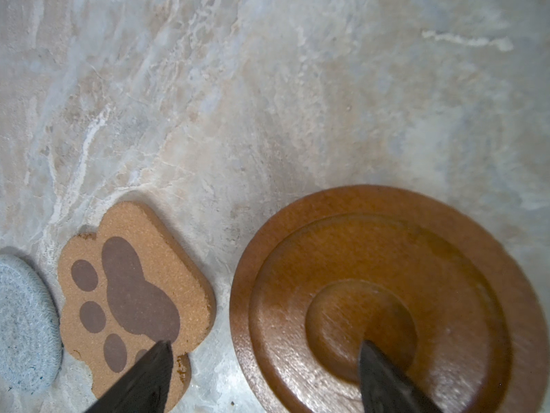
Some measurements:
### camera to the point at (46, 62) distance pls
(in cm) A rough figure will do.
Approx. 15 centimetres

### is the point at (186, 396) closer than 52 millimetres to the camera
No

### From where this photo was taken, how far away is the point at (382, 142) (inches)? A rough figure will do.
Approx. 4 inches

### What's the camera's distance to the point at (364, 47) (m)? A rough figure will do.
Approx. 0.10 metres

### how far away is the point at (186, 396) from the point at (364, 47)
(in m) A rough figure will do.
Approx. 0.19 metres

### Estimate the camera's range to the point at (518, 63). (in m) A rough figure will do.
Approx. 0.08 metres

